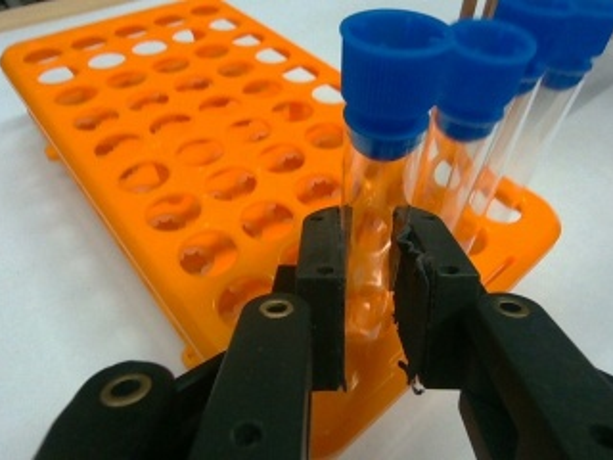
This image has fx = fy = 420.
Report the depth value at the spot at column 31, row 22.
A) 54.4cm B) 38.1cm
B
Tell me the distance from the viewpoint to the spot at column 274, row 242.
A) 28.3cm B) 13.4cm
B
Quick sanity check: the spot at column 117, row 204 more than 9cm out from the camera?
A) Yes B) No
A
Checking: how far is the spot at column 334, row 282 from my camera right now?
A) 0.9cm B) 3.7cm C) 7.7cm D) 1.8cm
C
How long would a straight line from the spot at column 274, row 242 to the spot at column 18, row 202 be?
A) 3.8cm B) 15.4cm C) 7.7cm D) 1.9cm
B
